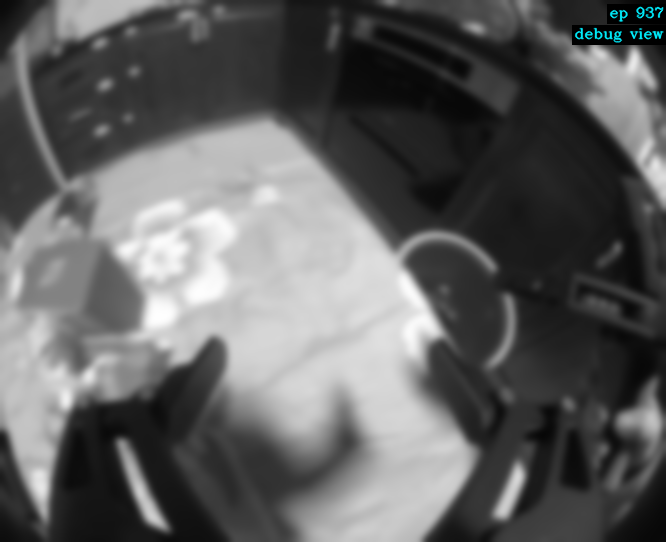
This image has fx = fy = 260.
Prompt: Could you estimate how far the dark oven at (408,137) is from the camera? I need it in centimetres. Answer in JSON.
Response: {"value_cm": 62.1}

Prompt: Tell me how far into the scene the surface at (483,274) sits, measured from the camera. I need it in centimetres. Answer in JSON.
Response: {"value_cm": 39.9}

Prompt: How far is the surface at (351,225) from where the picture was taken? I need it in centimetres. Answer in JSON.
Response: {"value_cm": 29.6}

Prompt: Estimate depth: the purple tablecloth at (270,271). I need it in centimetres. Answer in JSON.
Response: {"value_cm": 24.9}

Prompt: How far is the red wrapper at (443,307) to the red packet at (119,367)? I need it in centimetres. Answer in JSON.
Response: {"value_cm": 41.3}

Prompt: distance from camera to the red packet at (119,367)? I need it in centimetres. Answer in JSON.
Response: {"value_cm": 12.4}

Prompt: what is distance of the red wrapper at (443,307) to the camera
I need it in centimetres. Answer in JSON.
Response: {"value_cm": 37.4}

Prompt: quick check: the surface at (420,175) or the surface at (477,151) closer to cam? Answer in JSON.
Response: {"value": "surface at (477,151)"}

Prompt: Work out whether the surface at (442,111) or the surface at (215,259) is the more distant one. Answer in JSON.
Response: {"value": "surface at (442,111)"}

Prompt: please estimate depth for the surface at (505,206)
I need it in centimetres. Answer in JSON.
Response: {"value_cm": 45.4}

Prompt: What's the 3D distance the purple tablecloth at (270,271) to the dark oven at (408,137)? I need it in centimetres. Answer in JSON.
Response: {"value_cm": 59.7}

